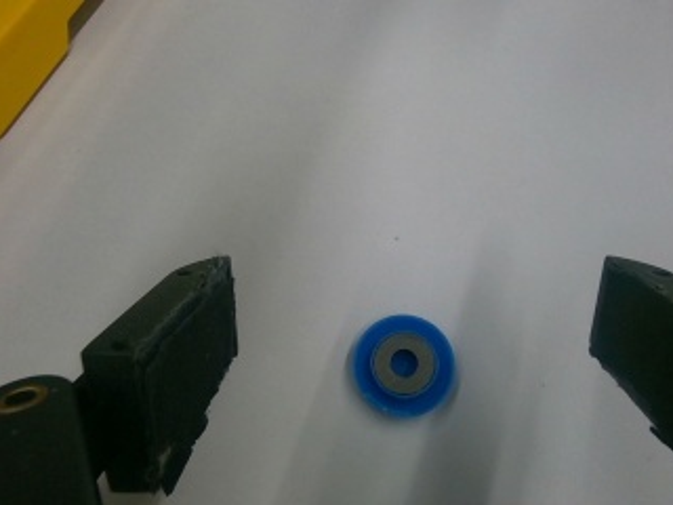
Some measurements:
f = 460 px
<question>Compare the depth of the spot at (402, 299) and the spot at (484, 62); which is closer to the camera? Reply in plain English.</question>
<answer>In the comparison between the spot at (402, 299) and the spot at (484, 62), the closer to the camera is the spot at (402, 299).</answer>
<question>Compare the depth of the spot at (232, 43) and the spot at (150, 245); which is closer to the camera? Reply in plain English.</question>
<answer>In the comparison between the spot at (232, 43) and the spot at (150, 245), the closer to the camera is the spot at (150, 245).</answer>
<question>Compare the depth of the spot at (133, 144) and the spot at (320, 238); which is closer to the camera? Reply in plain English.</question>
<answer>In the comparison between the spot at (133, 144) and the spot at (320, 238), the closer to the camera is the spot at (320, 238).</answer>
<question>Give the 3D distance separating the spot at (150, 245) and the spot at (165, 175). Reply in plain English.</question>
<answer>The straight-line distance between the spot at (150, 245) and the spot at (165, 175) is 2.9 cm.</answer>
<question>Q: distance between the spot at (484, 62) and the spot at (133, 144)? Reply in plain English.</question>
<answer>The segment joining the spot at (484, 62) and the spot at (133, 144) has a length of 14.6 cm.</answer>
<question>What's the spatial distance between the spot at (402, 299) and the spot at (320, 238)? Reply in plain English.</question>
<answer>The distance separating the spot at (402, 299) and the spot at (320, 238) is roughly 3.5 cm.</answer>
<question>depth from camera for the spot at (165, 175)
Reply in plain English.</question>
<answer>Along the camera's viewing axis, the spot at (165, 175) is 17.5 cm out.</answer>
